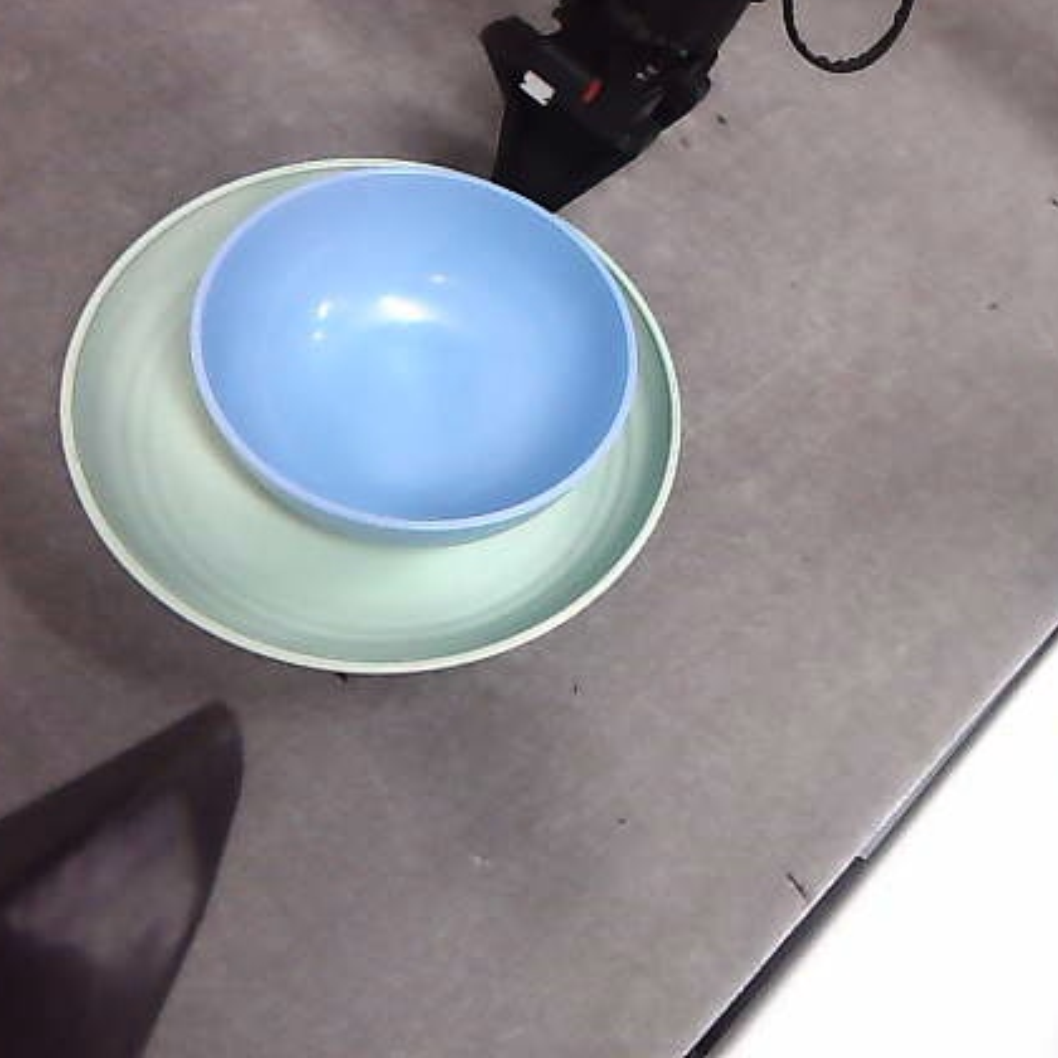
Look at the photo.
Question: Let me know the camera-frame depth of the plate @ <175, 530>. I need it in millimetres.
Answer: Approximately 340 mm.

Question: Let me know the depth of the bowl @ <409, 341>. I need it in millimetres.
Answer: Approximately 397 mm.

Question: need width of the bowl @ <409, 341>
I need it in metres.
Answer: Approximately 0.133 m.

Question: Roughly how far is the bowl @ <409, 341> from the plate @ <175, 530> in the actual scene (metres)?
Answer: Approximately 0.101 m.

